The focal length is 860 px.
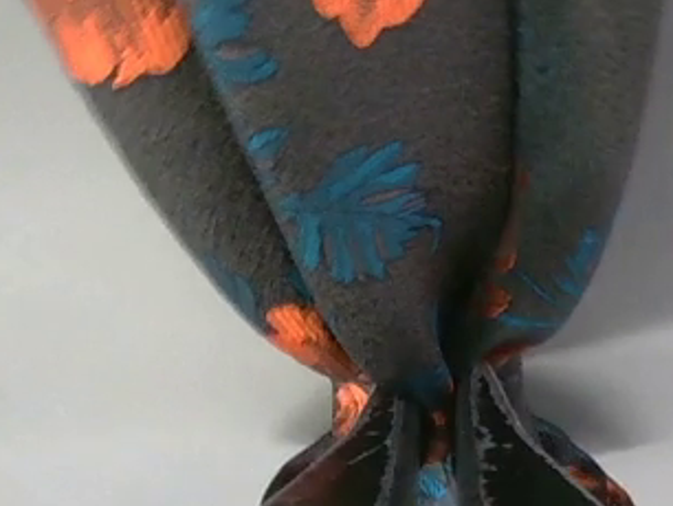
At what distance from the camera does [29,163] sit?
131 mm

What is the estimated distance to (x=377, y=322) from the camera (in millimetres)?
112

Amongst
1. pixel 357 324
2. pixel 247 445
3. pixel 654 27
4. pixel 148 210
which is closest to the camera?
pixel 654 27

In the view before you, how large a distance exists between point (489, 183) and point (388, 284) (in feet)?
0.06

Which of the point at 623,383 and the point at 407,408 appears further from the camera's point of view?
the point at 623,383

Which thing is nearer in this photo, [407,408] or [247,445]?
[407,408]

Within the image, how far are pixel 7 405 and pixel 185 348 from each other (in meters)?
0.04

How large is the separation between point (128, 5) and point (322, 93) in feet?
0.07

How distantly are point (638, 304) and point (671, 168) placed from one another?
0.095 ft

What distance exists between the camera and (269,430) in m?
0.18

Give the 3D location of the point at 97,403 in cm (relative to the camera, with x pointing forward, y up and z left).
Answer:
(17.6, -3.0, 4.6)

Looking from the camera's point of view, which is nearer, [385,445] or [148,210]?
[385,445]

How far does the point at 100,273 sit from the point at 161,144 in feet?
0.16

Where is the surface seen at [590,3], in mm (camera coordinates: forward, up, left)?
(88, 26, -27)

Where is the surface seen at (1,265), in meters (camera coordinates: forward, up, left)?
(0.148, -0.002, 0.054)

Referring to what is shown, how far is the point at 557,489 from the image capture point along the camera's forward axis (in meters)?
0.09

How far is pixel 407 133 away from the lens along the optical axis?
0.10 meters

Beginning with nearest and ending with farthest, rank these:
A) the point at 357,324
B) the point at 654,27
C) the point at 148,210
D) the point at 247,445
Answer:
the point at 654,27 → the point at 357,324 → the point at 148,210 → the point at 247,445

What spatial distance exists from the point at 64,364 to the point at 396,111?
97 mm

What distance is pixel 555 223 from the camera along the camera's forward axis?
105 millimetres

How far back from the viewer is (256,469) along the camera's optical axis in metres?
0.19

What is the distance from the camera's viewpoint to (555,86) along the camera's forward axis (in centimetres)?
9.5

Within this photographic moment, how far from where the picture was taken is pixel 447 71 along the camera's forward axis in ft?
0.31
